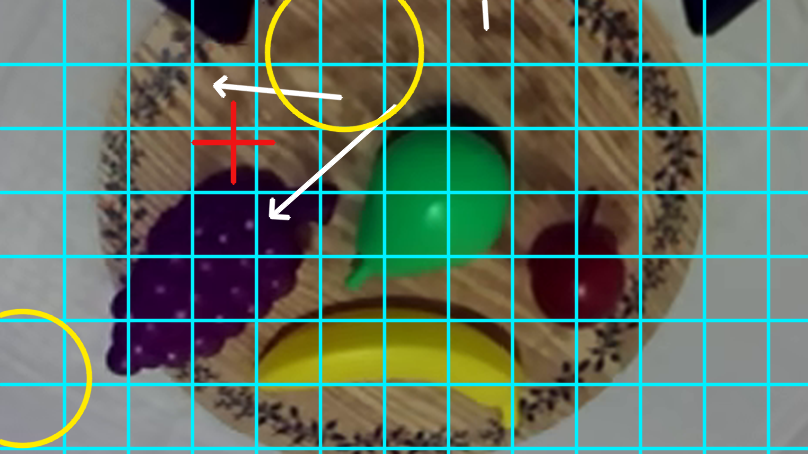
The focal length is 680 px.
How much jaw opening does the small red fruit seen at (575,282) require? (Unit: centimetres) 4.9 cm.
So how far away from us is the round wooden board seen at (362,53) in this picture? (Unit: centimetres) 32.1 cm.
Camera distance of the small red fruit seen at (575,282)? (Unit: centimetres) 33.4 cm.
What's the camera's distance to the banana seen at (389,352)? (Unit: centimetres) 33.3 cm.
